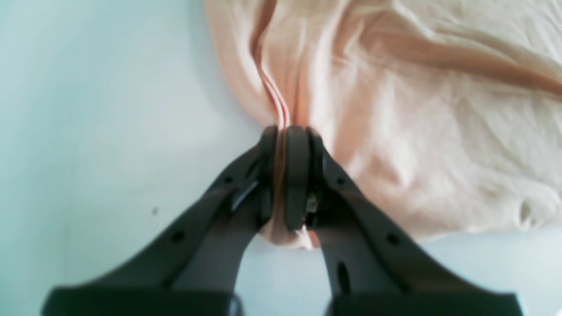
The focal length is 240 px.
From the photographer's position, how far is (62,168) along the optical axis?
0.128m

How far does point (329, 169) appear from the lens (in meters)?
0.092

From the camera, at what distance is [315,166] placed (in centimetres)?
9.5

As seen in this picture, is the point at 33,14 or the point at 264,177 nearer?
the point at 264,177

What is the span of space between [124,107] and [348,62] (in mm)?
135

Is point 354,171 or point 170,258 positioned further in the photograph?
point 354,171

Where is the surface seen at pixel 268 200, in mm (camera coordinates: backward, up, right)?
(-99, -16, -7)

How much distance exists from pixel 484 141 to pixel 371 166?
7.7 centimetres

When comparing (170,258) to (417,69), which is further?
(417,69)

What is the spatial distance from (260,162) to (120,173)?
0.087m

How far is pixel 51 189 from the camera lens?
12.5 centimetres

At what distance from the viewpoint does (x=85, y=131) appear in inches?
5.22

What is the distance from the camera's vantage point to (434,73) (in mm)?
153

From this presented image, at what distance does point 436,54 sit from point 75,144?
221mm

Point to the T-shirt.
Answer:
[395,109]

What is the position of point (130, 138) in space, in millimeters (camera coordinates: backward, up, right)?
(-133, 12, -87)

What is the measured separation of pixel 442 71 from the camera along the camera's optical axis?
0.503 ft

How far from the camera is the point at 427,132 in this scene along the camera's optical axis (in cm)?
14.8
